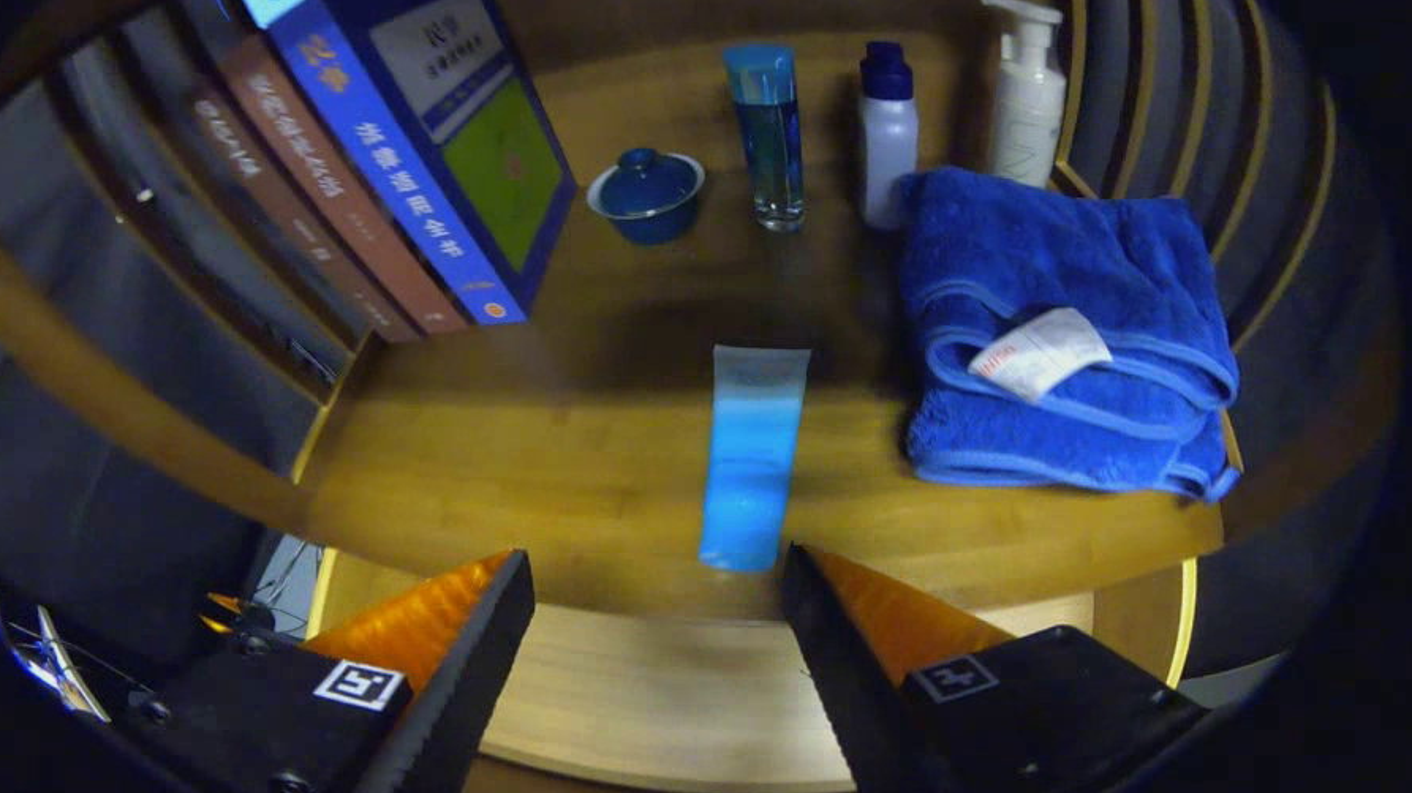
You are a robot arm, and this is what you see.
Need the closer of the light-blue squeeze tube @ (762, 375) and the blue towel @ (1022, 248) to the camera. the blue towel
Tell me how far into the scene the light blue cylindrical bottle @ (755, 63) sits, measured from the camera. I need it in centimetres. 22.5 cm
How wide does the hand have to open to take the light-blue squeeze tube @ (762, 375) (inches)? 1.5 in
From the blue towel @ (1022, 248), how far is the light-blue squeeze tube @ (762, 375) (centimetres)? 15.2 cm
